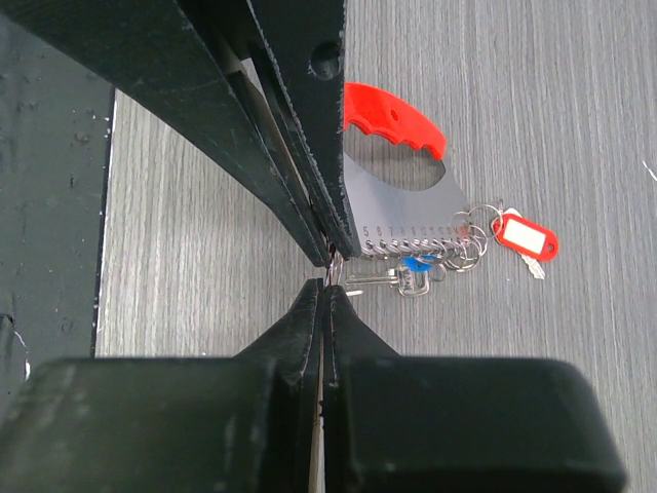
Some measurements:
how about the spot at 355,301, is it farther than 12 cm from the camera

Yes

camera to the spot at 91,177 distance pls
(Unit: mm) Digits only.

226

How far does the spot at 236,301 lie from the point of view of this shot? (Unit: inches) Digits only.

9.2

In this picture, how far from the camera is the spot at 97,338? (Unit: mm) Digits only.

218

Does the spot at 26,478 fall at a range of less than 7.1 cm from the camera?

Yes

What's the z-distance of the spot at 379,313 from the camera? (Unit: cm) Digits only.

24.7

